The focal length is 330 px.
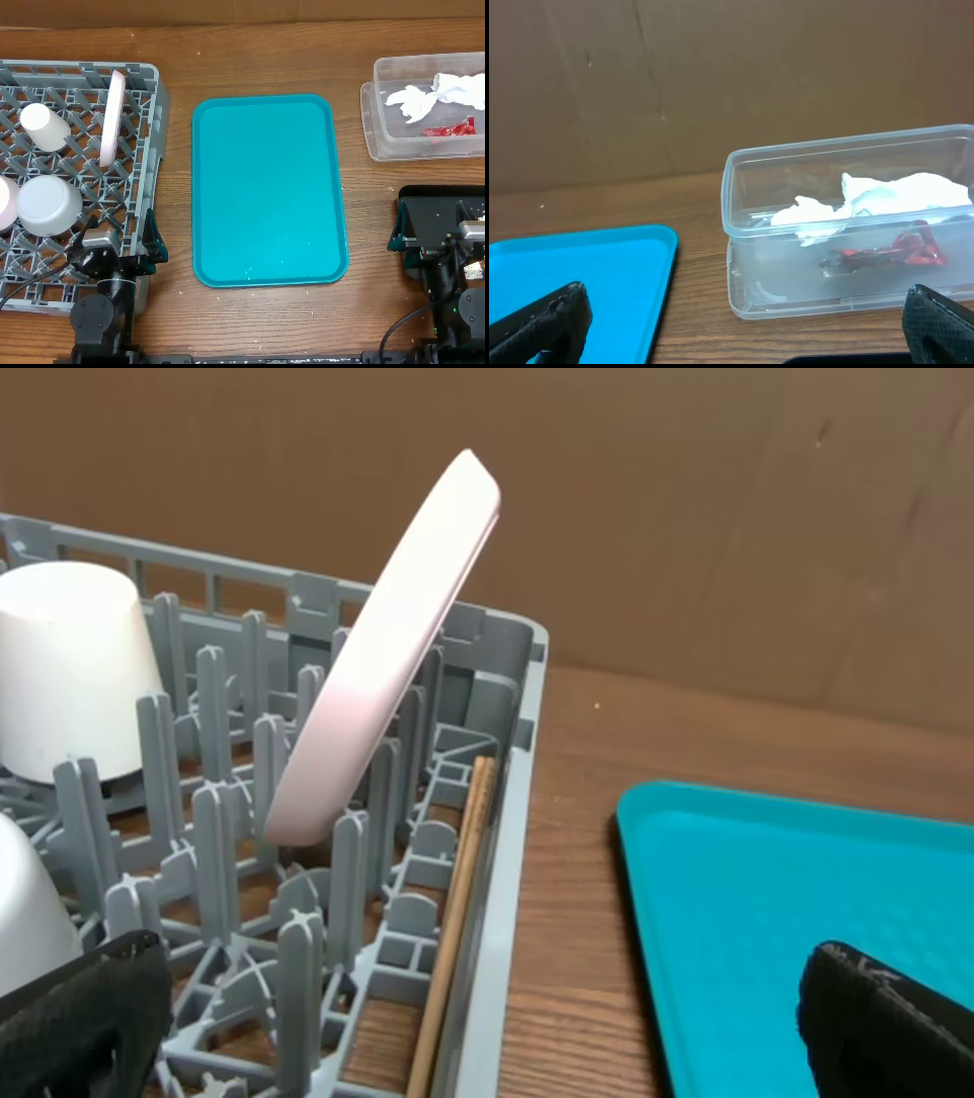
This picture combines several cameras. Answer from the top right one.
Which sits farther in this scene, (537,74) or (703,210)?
(537,74)

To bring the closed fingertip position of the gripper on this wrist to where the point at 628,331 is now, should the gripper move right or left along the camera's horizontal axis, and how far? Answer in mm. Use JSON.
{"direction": "left", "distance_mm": 103}

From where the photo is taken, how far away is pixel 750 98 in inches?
22.82

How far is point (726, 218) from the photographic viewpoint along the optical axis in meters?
0.292

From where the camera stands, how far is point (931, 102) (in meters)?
0.569

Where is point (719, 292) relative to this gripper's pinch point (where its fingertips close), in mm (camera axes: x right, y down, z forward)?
(-16, 85, 259)

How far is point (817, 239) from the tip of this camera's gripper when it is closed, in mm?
190

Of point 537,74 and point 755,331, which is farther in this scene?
point 537,74

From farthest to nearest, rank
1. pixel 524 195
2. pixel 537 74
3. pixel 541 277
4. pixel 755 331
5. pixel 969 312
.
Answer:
pixel 524 195, pixel 537 74, pixel 541 277, pixel 755 331, pixel 969 312

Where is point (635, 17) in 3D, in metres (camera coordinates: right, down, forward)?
(-0.154, -0.264, 0.528)

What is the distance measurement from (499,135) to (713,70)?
425 millimetres

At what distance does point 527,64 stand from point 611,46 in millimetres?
151

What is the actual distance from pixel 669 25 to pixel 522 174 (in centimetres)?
42.0

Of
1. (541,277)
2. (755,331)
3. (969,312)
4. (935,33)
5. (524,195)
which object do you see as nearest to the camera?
(969,312)

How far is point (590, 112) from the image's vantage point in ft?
1.975

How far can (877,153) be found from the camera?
0.424 m

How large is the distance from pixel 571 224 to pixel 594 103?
21.6cm

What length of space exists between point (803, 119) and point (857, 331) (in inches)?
15.49

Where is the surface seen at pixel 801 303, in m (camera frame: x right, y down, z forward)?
(0.068, 0.117, 0.313)

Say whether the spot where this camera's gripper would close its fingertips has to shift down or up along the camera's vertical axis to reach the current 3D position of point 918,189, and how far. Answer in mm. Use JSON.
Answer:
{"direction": "up", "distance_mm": 25}

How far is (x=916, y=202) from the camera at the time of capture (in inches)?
15.50

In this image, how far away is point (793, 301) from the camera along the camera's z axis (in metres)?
0.317

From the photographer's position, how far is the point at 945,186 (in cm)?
40.5

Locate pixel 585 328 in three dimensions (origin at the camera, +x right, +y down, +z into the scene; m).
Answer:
(-0.042, 0.043, 0.096)

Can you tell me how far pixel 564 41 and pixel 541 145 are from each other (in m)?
0.205

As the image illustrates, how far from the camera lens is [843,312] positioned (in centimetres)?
30.6

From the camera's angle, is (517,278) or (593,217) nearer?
(517,278)
